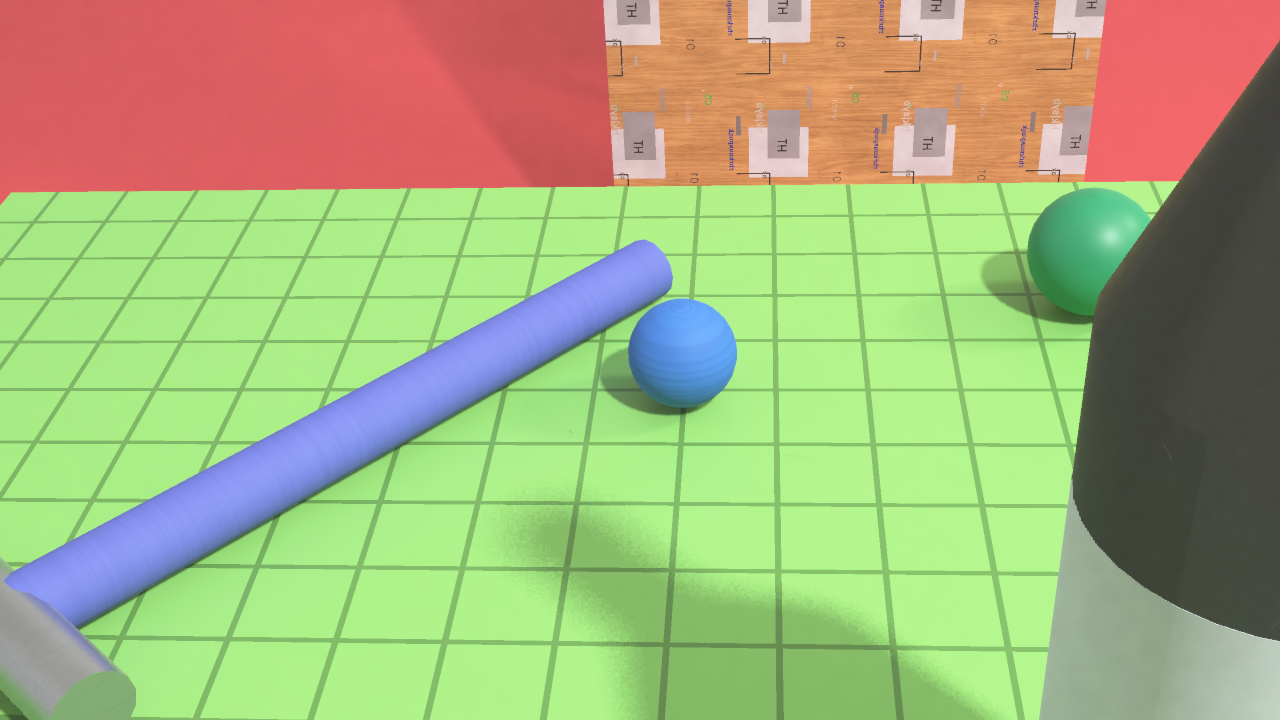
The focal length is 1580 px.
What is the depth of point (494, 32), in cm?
280.5
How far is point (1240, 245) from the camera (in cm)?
24.4
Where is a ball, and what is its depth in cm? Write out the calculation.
Location: (1082, 245)
Opposite edges: (1047, 297), (1111, 190)
Apparent span = √((1111 - 1047)² + (297 - 190)²) = 125 px
True span ≈ 4.7 cm
Depth = focal length · true span / apparent span = 1580 · 4.7 / 125 = 59.4 cm
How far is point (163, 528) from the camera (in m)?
0.501
